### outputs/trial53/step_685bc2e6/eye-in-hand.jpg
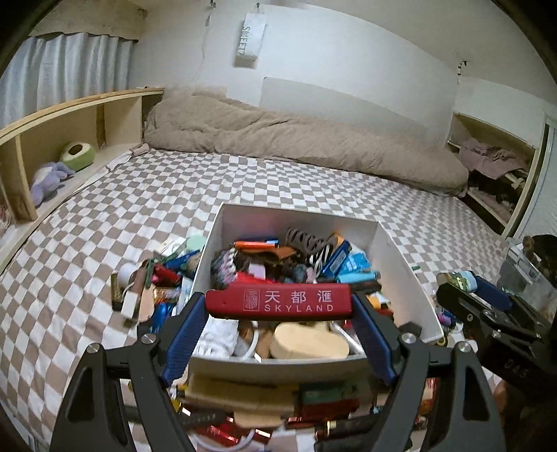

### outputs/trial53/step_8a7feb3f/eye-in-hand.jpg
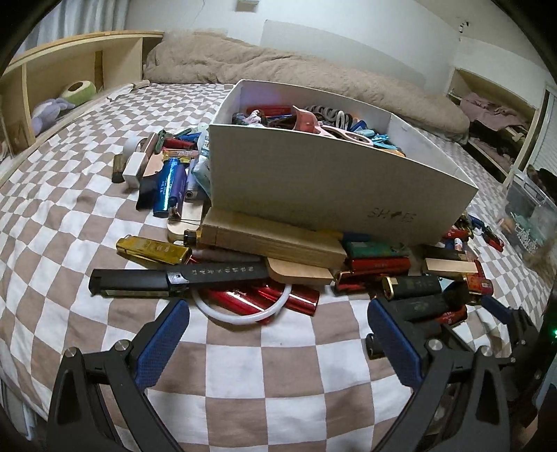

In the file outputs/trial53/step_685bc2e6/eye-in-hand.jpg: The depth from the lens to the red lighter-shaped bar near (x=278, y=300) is 10.6 cm.
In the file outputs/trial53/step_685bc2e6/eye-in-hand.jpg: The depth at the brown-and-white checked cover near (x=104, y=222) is 39.8 cm.
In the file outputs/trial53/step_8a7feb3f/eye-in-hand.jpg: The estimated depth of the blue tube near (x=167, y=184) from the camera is 20.8 cm.
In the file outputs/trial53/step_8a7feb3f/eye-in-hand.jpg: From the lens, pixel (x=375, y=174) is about 15.8 cm away.
